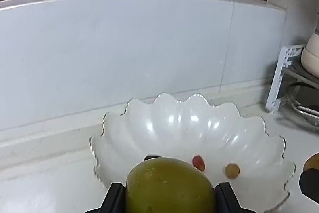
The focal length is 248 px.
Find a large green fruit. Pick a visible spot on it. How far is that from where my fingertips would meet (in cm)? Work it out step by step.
Where the fingertips would meet: pixel (169, 189), depth ≈ 13.1 cm
Large green fruit: pixel (169, 206), depth ≈ 9.5 cm
Forward = object depth - fingertip depth = 9.5 - 13.1 = -3.6 cm
Right of the fingertips ≈ 0.0 cm
Down from the fingertips ≈ -0.2 cm
Distance = sqrt(forward^2 + right^2 + down^2) = sqrt((-3.6)^2 + 0.0^2 + (-0.2)^2) = 3.6 cm
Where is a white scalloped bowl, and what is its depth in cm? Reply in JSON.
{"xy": [185, 121], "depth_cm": 44.7}
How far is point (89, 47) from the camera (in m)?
0.346
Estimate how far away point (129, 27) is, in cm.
36.0
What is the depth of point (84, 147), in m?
0.409
